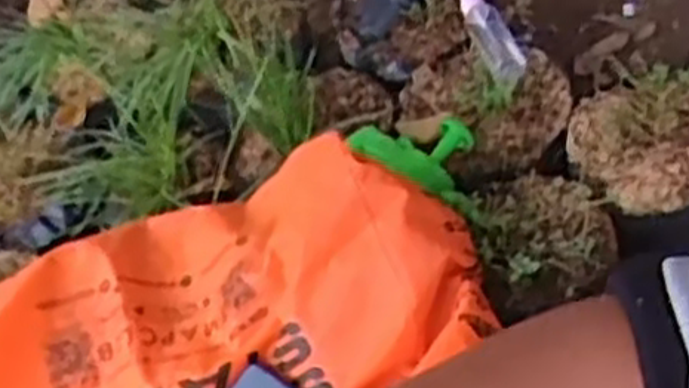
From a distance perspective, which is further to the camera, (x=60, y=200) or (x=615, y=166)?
(x=60, y=200)

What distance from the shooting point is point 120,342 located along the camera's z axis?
32.49 inches

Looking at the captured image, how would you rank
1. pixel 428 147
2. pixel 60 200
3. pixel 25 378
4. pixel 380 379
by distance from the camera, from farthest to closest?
pixel 60 200, pixel 428 147, pixel 25 378, pixel 380 379

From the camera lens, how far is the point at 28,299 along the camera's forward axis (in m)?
0.840

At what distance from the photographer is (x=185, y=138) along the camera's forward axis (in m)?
1.041

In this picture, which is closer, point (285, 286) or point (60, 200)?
point (285, 286)

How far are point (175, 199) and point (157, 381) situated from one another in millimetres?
235

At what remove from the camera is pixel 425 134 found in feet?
2.967

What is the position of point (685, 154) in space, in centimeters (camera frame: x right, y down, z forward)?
(26.3, -3.0, 82.3)

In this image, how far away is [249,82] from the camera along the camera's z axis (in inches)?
38.02

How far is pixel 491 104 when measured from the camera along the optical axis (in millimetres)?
895

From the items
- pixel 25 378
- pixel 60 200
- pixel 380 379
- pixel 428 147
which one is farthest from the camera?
pixel 60 200

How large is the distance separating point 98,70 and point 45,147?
0.309 ft

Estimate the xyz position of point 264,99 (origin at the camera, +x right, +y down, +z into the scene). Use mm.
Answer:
(-69, -82, 960)

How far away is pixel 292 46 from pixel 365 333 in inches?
13.32

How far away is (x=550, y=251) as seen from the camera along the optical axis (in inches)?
31.29

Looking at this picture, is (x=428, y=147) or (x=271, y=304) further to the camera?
(x=428, y=147)

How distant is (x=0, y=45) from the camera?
3.692 feet

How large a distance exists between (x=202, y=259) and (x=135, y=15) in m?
0.351

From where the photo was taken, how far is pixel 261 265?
0.805m

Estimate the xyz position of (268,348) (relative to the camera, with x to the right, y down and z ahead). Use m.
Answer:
(-0.054, 0.111, 0.791)

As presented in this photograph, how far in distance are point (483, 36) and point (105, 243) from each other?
0.367m

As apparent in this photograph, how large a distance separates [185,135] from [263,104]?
0.365 ft
